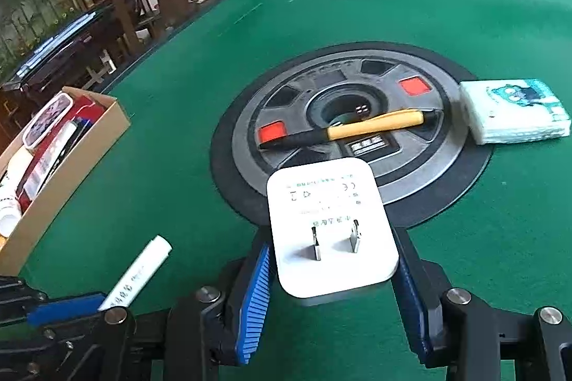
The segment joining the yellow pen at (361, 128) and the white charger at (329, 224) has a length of 13.1 centimetres.
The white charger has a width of 4.0 centimetres.
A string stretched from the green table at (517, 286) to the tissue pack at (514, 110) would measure 11.8 centimetres.
